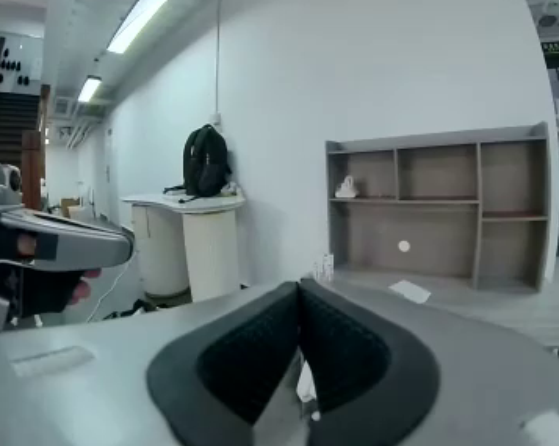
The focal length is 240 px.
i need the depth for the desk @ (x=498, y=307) It's roughly 61 centimeters from the lens.
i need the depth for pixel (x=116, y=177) It's roughly 360 centimeters from the lens.
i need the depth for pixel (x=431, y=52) It's roughly 71 centimeters from the lens.
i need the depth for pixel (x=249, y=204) It's roughly 157 centimeters from the lens.
